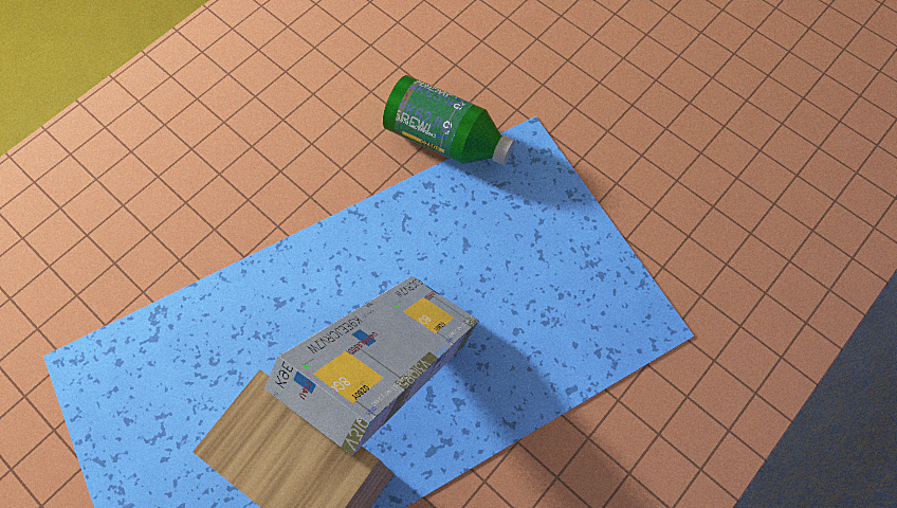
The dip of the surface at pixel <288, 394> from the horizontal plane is 42°.
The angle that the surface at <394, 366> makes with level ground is 48°.
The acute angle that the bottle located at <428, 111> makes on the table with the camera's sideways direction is 27°.
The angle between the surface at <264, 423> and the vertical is 90°.
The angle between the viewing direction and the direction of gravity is 22°.
